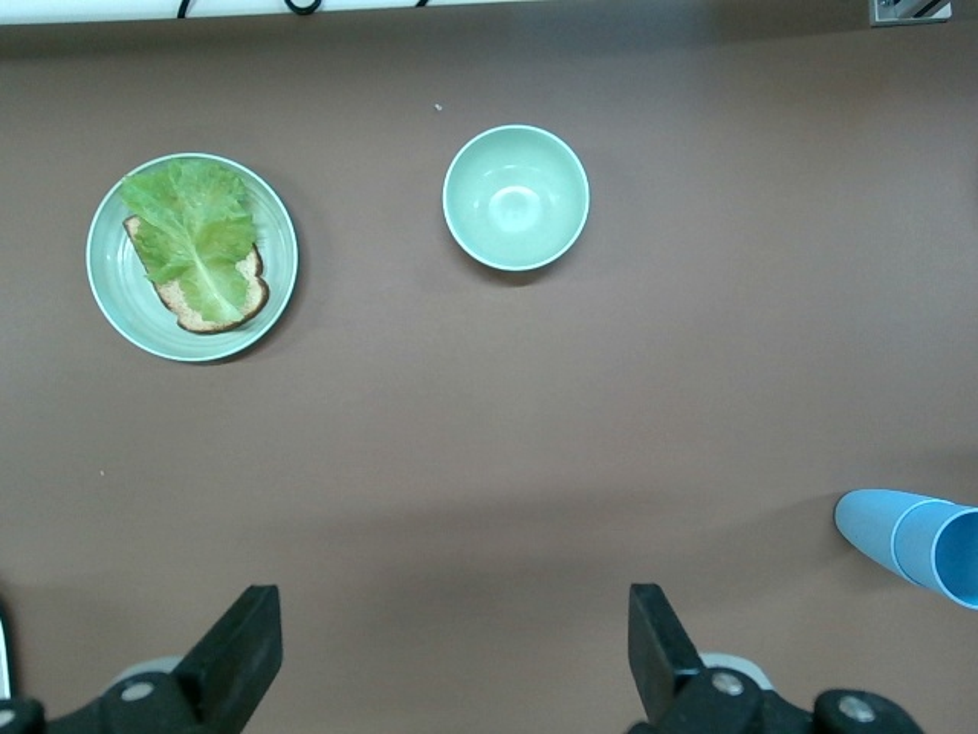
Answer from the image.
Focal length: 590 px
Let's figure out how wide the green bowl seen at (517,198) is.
13.5 cm
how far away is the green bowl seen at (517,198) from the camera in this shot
58.2 cm
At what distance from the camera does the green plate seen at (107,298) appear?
56.3 cm
